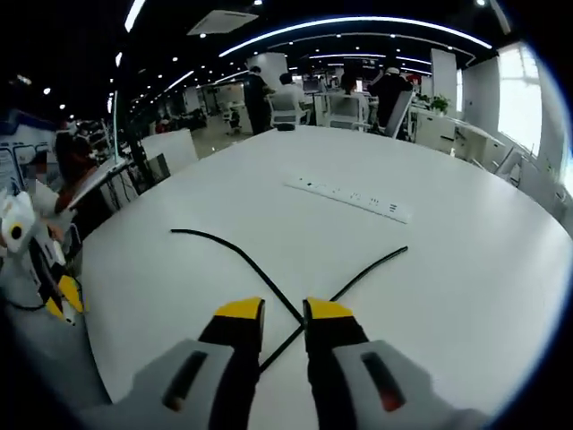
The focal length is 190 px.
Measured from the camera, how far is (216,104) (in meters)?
4.686

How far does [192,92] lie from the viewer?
4.222 metres

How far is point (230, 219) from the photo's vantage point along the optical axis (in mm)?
370

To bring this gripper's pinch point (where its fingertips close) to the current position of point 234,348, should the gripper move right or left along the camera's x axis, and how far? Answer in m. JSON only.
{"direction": "left", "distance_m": 0.025}

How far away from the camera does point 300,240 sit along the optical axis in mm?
308

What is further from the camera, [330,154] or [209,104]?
[209,104]

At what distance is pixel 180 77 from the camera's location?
373.0 cm

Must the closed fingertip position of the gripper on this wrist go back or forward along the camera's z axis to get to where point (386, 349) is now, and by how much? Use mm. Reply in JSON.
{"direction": "back", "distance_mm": 74}

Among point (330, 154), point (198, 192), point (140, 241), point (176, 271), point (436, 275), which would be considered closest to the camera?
point (436, 275)

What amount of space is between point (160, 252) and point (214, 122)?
5.768 metres

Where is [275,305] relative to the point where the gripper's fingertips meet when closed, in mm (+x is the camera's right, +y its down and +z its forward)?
(-19, 51, 96)

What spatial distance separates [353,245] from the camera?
0.286 meters

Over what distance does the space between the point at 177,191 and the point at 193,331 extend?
44.8 cm

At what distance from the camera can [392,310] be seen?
192mm

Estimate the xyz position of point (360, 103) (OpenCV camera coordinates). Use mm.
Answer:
(846, -1312, 1784)

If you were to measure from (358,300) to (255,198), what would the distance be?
0.304m

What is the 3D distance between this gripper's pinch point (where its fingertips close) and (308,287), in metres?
0.121

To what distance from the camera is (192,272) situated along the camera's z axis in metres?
0.271

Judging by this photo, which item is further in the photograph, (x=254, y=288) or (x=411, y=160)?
(x=411, y=160)

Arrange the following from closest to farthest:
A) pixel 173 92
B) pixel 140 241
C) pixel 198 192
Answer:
pixel 140 241
pixel 198 192
pixel 173 92

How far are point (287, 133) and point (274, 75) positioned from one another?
486.8 cm

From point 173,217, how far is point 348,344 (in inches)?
18.06

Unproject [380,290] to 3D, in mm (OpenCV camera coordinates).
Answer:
(124, 98, 218)

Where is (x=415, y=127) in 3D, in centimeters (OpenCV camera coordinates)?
(184.6, -128.2, 202.7)

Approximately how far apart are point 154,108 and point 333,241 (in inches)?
232.27

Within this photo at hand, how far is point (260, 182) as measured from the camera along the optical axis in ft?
1.577

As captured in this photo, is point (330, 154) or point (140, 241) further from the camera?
point (330, 154)
